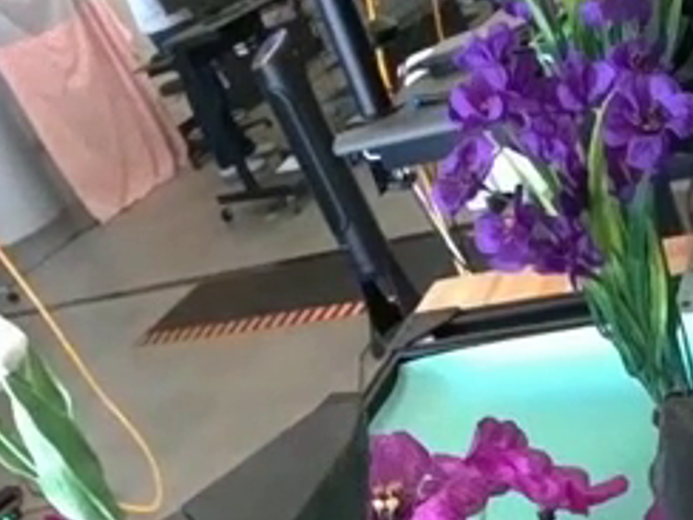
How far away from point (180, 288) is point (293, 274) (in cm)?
71.1

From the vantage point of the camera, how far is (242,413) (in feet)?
9.64

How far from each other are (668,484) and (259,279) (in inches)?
150.73

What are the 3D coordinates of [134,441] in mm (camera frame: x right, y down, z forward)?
(-683, 596, 3081)

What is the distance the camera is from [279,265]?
3.98 m

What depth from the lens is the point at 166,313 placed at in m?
4.05

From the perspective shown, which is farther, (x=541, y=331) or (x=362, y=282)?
(x=362, y=282)

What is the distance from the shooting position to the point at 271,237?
14.177ft

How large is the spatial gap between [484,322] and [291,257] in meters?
3.11

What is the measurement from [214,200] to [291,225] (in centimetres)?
107.8

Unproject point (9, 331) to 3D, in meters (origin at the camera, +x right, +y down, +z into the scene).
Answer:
(-0.159, 0.034, 0.454)

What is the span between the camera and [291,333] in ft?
10.86

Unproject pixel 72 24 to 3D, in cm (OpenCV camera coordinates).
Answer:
(-163.5, -142.2, 574.1)

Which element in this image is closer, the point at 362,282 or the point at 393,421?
the point at 393,421

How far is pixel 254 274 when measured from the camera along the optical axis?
4.01 metres

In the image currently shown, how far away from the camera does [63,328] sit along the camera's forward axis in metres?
4.54

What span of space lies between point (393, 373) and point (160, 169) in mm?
5382

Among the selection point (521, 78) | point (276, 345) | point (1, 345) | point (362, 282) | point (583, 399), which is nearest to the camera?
point (521, 78)

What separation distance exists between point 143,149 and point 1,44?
1.01 meters

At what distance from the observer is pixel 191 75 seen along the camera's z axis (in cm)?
443.2

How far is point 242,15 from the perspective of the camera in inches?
168.82

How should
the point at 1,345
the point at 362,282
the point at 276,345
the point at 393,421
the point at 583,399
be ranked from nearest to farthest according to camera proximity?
the point at 1,345 < the point at 583,399 < the point at 393,421 < the point at 362,282 < the point at 276,345
